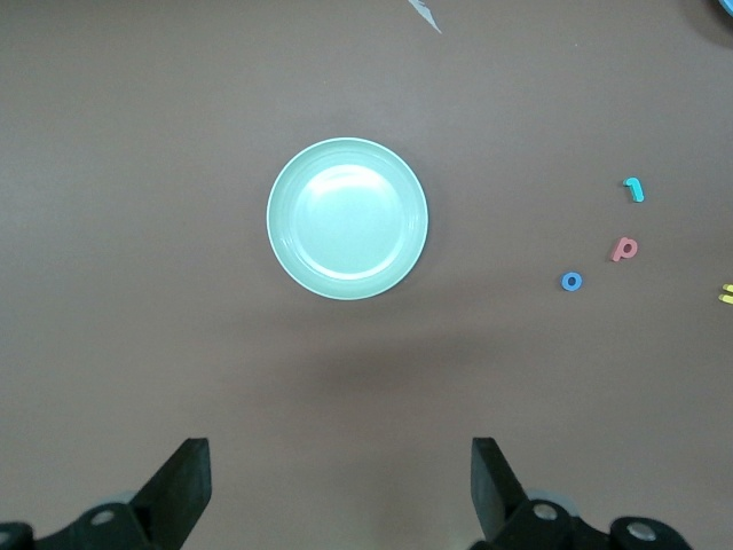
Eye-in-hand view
Point to a green plate.
Answer: column 346, row 219
Can you estimate how far the surface at column 207, row 332 is from the surface at column 170, row 75 in m?
Answer: 0.329 m
